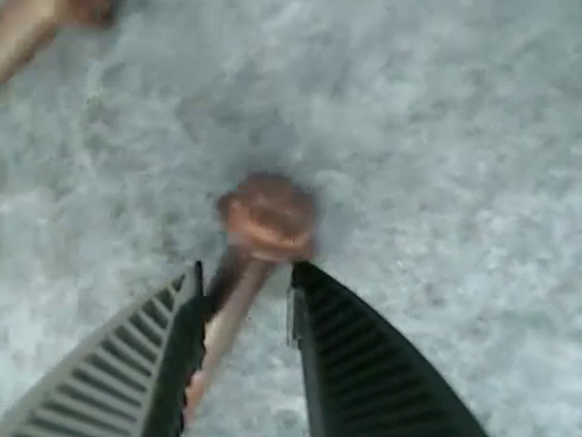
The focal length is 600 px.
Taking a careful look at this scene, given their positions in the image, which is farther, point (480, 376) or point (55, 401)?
point (480, 376)

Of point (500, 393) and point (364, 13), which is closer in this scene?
point (364, 13)

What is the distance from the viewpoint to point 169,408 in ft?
0.309

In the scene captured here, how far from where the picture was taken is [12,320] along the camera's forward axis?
138 millimetres

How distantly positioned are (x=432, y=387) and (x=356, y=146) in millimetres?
51

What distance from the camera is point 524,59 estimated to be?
0.114m

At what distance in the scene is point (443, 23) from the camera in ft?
0.370

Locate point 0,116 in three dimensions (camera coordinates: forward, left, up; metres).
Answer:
(0.122, 0.060, 0.021)

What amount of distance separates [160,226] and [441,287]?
6.2 centimetres

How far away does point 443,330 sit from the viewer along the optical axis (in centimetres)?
13.3

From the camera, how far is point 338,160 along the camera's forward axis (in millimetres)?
122

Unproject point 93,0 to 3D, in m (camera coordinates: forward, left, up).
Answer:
(0.103, 0.034, 0.038)

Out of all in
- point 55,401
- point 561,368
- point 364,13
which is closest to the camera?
point 55,401

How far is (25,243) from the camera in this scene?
0.131 metres

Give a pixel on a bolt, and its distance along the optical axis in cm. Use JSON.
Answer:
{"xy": [262, 218], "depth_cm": 10.7}

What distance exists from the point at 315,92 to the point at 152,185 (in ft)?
0.129

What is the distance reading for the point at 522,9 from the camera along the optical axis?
111 millimetres

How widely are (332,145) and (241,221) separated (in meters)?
0.027
